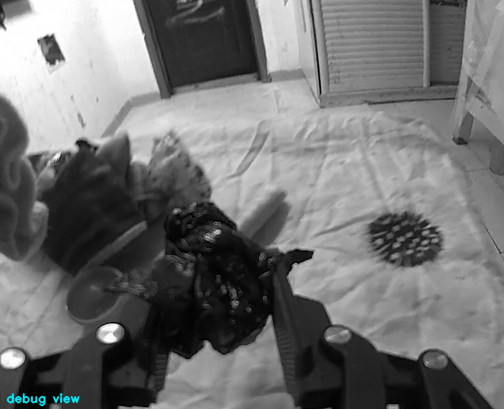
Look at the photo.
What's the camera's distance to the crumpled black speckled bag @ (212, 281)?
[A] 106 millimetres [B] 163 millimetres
[A]

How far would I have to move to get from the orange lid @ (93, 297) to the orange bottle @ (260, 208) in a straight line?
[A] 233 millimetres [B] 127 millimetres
[B]

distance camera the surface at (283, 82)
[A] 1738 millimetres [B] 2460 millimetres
[B]

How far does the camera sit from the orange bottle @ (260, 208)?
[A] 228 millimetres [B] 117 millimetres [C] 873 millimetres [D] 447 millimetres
[A]

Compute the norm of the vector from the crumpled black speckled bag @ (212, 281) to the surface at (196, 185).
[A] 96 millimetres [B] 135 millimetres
[B]

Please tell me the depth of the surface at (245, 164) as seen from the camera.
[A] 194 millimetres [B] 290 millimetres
[B]

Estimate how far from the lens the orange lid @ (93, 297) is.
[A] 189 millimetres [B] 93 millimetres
[A]

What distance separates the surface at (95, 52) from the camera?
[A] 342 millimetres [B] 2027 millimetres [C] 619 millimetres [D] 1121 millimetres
[B]

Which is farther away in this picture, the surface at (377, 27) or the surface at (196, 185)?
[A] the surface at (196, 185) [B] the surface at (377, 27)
[B]

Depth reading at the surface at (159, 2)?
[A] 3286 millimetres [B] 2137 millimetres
[B]

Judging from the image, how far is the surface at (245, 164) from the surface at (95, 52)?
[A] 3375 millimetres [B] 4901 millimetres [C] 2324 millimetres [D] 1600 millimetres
[C]

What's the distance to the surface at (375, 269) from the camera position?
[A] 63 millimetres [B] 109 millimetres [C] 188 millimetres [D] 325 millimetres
[C]

